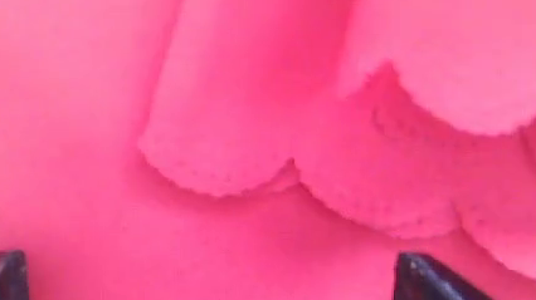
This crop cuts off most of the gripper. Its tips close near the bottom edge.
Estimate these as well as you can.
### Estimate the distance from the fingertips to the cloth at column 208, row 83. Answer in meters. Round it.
0.04 m

